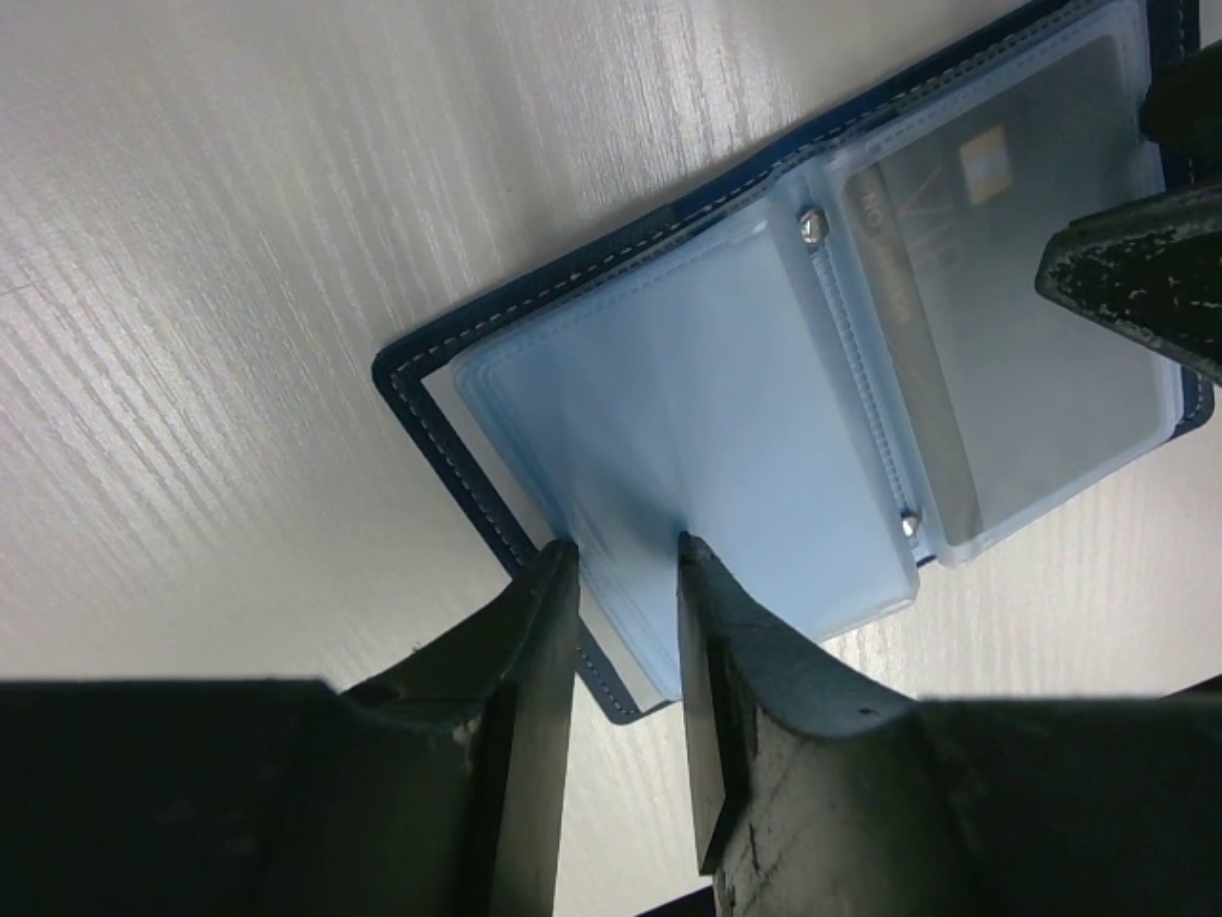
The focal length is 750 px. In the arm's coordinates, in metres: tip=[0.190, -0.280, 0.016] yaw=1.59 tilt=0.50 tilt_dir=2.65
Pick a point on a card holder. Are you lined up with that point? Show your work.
Card holder: pixel (812, 358)
Where the gripper would land: (625, 555)
Offset right in the picture ~ 0.035 m
Offset up in the picture ~ 0.039 m
Picture right, in the arm's axes = (cos(yaw), sin(yaw)) = (cos(1.59), sin(1.59)) = (-0.019, 1.000)
Picture up, in the arm's axes = (-sin(yaw), cos(yaw)) = (-1.000, -0.019)
Move = offset right * picture right + offset up * picture up = 0.035 * (-0.019, 1.000) + 0.039 * (-1.000, -0.019) = (-0.040, 0.034) m
Goal = tip + move = (0.190, -0.280) + (-0.040, 0.034) = (0.150, -0.246) m
Length of the move = sqrt((-0.040)**2 + 0.034**2) = 0.052 m
Lined up (within 0.02 m)? 0.052 >= 0.02, so no
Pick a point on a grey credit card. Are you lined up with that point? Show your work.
Grey credit card: pixel (1003, 377)
Where the gripper would land: (625, 555)
Offset right in the picture ~ 0.078 m
Offset up in the picture ~ 0.032 m
Picture right, in the arm's axes = (cos(yaw), sin(yaw)) = (cos(1.59), sin(1.59)) = (-0.019, 1.000)
Picture up, in the arm's axes = (-sin(yaw), cos(yaw)) = (-1.000, -0.019)
Move = offset right * picture right + offset up * picture up = 0.078 * (-0.019, 1.000) + 0.032 * (-1.000, -0.019) = (-0.033, 0.077) m
Goal = tip + move = (0.190, -0.280) + (-0.033, 0.077) = (0.157, -0.203) m
Length of the move = sqrt((-0.033)**2 + 0.077**2) = 0.084 m
Lined up (within 0.02 m)? 0.084 >= 0.02, so no
